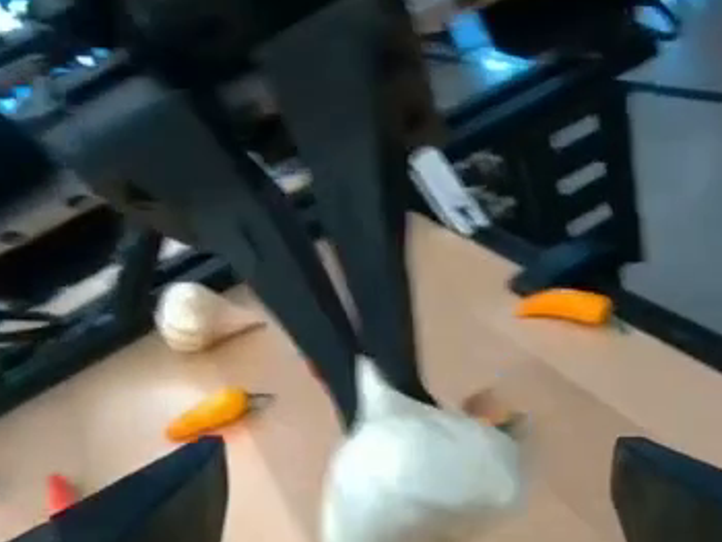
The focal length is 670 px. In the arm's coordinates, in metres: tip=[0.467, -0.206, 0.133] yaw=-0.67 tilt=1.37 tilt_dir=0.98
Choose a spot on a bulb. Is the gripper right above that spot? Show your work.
Bulb: pixel (413, 477)
Spot straight below the gripper: (430, 475)
Error right in the picture ≈ -0.002 m
Error up in the picture ≈ -0.002 m
Picture right, in the arm's axes = (cos(yaw), sin(yaw)) = (cos(-0.67), sin(-0.67)) = (0.784, -0.621)
Picture up, in the arm's axes = (-sin(yaw), cos(yaw)) = (0.621, 0.784)
Move = error right × picture right + error up × picture up = -0.002 × (0.784, -0.621) + (-0.002) × (0.621, 0.784) = (-0.003, 0.000) m
Goal = tip + move = (0.467, -0.206) + (-0.003, 0.000) = (0.464, -0.206) m
Distance to move = √((-0.003)² + 0.000²) = 0.003 m
Lined up (within 0.02 m)? 0.003 < 0.02, so yes
